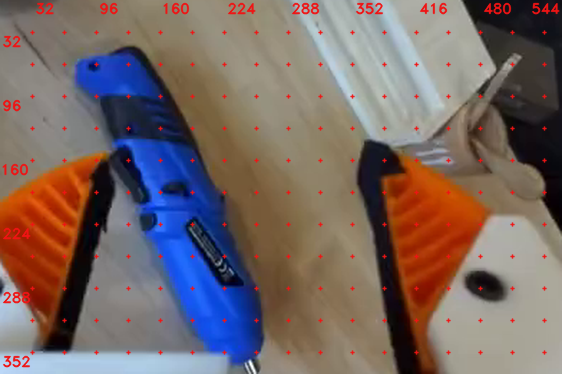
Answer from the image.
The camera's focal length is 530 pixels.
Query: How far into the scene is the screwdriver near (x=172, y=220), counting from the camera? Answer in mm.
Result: 301 mm
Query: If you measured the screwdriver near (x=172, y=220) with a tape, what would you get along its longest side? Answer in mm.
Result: 229 mm
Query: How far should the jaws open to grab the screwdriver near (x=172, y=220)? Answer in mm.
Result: 52 mm
